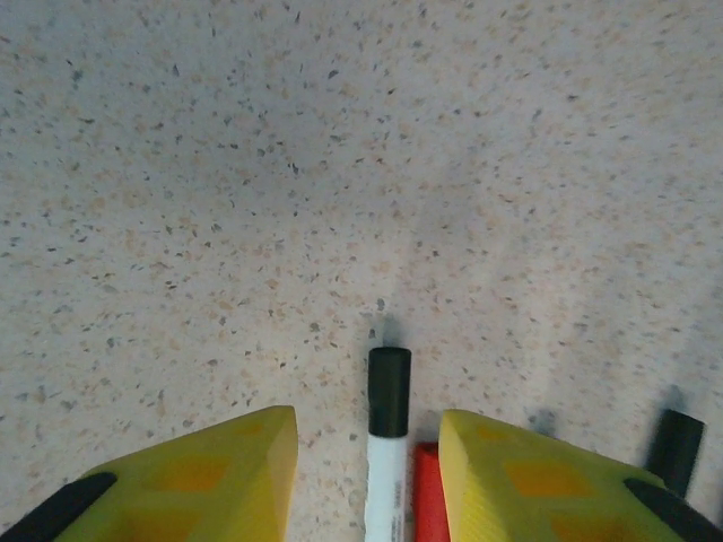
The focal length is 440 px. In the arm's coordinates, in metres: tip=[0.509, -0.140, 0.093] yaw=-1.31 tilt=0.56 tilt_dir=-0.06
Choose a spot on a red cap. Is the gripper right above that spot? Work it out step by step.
Red cap: pixel (426, 495)
Spot straight below the gripper: (329, 372)
Gap right in the picture ~ 0.035 m
Gap up in the picture ~ -0.043 m
Picture right, in the arm's axes = (cos(yaw), sin(yaw)) = (cos(-1.31), sin(-1.31)) = (0.258, -0.966)
Picture up, in the arm's axes = (-sin(yaw), cos(yaw)) = (0.966, 0.258)
Move = gap right * picture right + gap up * picture up = 0.035 * (0.258, -0.966) + (-0.043) * (0.966, 0.258) = (-0.033, -0.045) m
Target = tip + move = (0.509, -0.140) + (-0.033, -0.045) = (0.476, -0.185) m
Length of the move = sqrt((-0.033)**2 + (-0.045)**2) = 0.056 m
Lined up (within 0.02 m)? 0.056 >= 0.02, so no
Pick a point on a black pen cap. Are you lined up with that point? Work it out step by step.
Black pen cap: pixel (390, 391)
Spot straight below the gripper: (329, 372)
Gap right in the picture ~ 0.021 m
Gap up in the picture ~ -0.004 m
Picture right, in the arm's axes = (cos(yaw), sin(yaw)) = (cos(-1.31), sin(-1.31)) = (0.258, -0.966)
Picture up, in the arm's axes = (-sin(yaw), cos(yaw)) = (0.966, 0.258)
Move = gap right * picture right + gap up * picture up = 0.021 * (0.258, -0.966) + (-0.004) * (0.966, 0.258) = (0.002, -0.021) m
Target = tip + move = (0.509, -0.140) + (0.002, -0.021) = (0.511, -0.161) m
Length of the move = sqrt(0.002**2 + (-0.021)**2) = 0.021 m
Lined up (within 0.02 m)? 0.021 >= 0.02, so no
